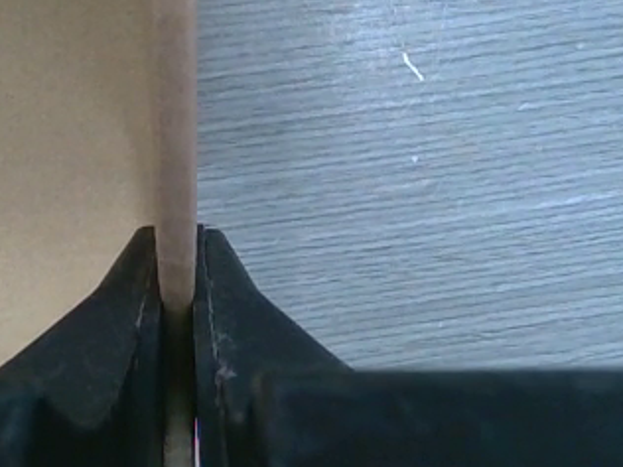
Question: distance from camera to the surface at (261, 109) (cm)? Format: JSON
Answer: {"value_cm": 16.3}

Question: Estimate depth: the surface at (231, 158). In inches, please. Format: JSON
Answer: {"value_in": 6.6}

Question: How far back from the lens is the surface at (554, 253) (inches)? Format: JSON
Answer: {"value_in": 8.0}

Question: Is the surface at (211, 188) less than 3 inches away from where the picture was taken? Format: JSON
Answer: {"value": false}

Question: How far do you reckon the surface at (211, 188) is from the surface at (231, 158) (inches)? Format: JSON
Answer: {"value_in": 0.3}

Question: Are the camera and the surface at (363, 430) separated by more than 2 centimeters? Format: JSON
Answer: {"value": true}

